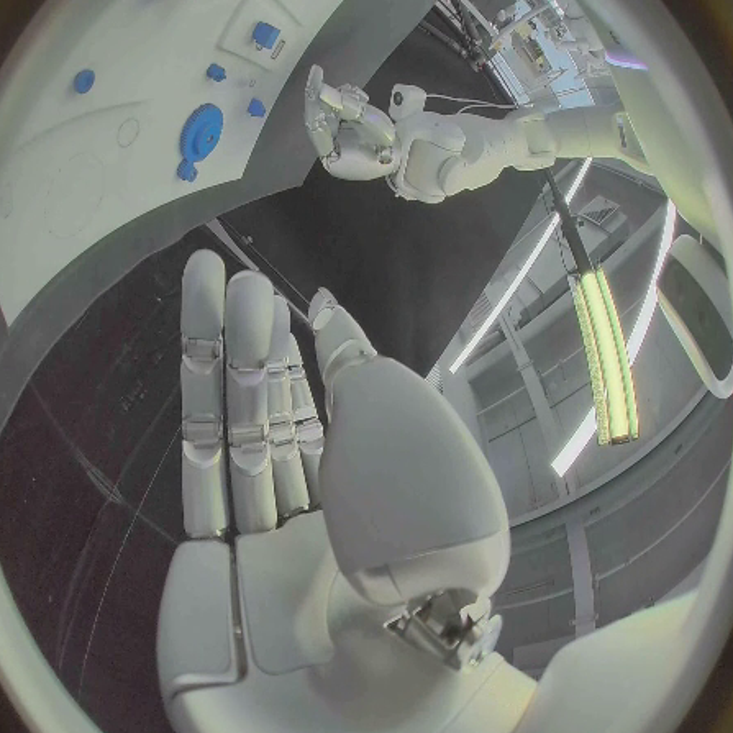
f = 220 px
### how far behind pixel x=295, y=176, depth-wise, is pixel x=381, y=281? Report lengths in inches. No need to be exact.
26

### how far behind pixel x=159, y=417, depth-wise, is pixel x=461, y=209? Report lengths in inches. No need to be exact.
24

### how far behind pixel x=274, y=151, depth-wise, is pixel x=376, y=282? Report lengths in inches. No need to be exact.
34

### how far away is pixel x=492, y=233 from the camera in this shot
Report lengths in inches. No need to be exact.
46

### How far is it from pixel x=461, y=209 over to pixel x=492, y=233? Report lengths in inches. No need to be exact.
10

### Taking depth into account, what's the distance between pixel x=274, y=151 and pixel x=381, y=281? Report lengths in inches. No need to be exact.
36

